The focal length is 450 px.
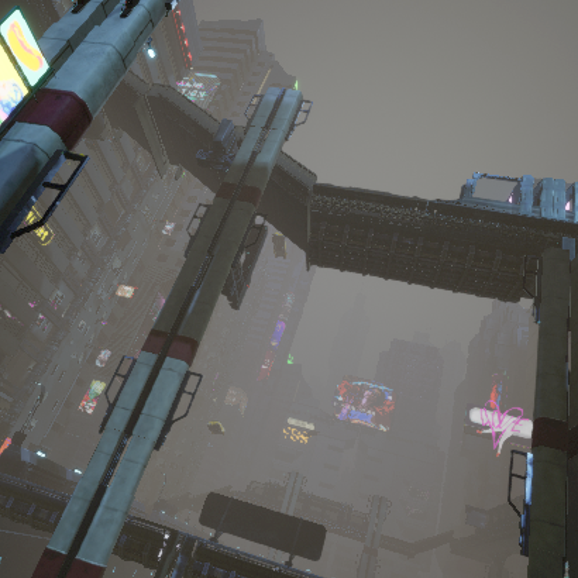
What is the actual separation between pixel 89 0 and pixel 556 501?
19871mm

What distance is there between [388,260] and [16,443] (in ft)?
92.2

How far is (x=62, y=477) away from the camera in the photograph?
1267 inches

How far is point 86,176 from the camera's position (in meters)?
44.7

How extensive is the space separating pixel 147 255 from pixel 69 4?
30872 mm

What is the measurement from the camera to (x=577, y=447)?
15157 millimetres

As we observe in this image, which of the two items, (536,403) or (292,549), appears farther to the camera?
(292,549)

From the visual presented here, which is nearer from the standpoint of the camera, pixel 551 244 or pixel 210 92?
pixel 551 244

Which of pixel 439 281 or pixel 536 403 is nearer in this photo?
pixel 536 403

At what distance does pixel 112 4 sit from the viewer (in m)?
12.8

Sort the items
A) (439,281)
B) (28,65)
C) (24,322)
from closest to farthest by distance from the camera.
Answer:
1. (28,65)
2. (439,281)
3. (24,322)

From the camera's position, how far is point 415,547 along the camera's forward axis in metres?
65.4

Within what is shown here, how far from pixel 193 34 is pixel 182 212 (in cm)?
2322

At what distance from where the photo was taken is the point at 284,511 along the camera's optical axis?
68.8 meters

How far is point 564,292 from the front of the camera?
18.8 meters

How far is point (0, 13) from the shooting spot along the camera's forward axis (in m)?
32.2

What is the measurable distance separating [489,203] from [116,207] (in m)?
43.5

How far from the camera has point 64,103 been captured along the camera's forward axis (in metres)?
9.88

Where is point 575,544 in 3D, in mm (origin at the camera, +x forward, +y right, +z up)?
(13486, 9110, -8188)

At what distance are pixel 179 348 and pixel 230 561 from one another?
1067 cm

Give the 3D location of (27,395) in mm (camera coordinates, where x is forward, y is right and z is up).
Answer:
(45447, -27386, -11380)

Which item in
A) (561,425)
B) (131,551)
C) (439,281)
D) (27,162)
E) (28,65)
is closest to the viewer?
(27,162)

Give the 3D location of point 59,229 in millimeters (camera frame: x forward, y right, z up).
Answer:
(42016, -21014, 5092)
